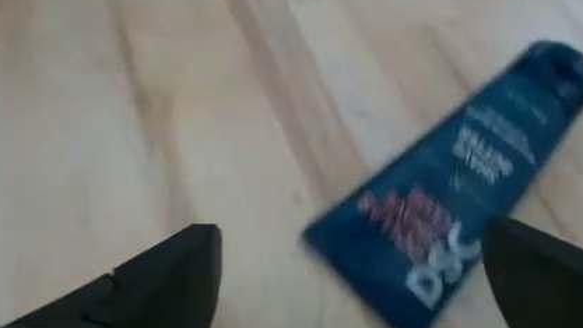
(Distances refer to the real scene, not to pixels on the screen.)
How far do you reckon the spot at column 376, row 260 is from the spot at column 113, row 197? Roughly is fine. Straight-line distance, the spot at column 376, row 260 to the spot at column 113, row 197: 9cm.
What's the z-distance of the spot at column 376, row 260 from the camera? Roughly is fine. From where the picture was taken, the spot at column 376, row 260 is about 13cm away.
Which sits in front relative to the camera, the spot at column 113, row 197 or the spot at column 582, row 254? Of the spot at column 113, row 197 and the spot at column 582, row 254, the shallower in depth is the spot at column 582, row 254.
